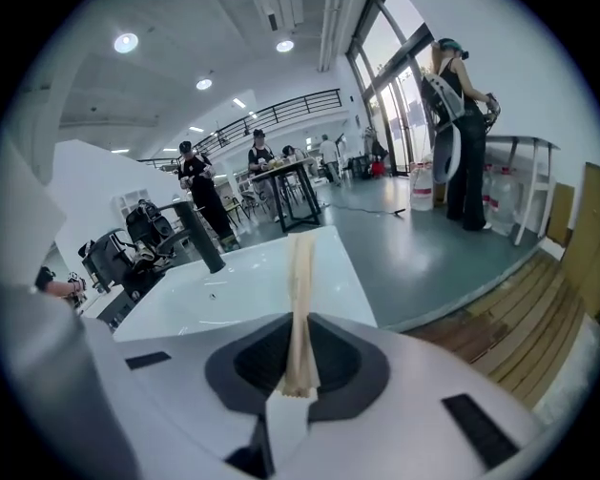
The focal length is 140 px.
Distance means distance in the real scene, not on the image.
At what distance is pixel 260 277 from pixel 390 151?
4469 millimetres

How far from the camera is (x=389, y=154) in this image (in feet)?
10.24

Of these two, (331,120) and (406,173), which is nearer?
(406,173)

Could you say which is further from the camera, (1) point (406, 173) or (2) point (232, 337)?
(1) point (406, 173)

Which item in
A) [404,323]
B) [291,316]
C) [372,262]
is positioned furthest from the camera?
[372,262]

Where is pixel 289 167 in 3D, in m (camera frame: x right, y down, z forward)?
(-0.112, -0.763, 1.414)

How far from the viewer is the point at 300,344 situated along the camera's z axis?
0.10 m

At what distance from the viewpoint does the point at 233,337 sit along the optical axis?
0.06m

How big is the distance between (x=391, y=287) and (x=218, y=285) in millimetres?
795

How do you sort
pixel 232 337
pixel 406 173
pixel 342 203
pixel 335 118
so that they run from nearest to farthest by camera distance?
pixel 232 337, pixel 342 203, pixel 406 173, pixel 335 118

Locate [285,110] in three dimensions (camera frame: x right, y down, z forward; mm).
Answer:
(-520, -4528, 3997)

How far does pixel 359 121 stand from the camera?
3709 millimetres

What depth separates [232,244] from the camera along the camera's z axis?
1756mm

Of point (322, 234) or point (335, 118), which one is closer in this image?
point (322, 234)

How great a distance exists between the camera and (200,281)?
30.1 cm

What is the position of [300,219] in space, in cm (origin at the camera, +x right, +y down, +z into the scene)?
(0.0, -28.7, 194.1)

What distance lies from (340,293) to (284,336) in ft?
0.32

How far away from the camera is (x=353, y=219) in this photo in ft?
5.21

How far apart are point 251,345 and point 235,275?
24.9cm

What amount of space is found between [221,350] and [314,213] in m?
1.63

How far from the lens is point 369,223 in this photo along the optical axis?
1.37 m

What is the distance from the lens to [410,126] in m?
2.11

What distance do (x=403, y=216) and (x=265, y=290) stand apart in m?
1.60
